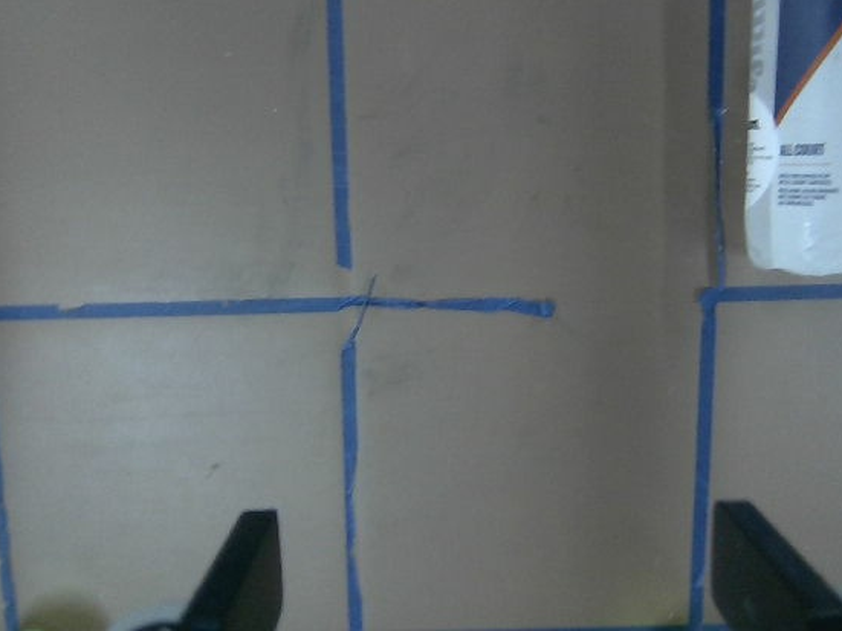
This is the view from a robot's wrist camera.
Input: am i left of the tennis ball bucket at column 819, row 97
Output: yes
Input: The tennis ball bucket: how far in front of the fingers, along the direction the hand points?
Output: about 242 millimetres
Input: Up or down, and how much, to bring the fingers in line with the tennis ball bucket in the wrist camera picture?
Output: up: 126 millimetres
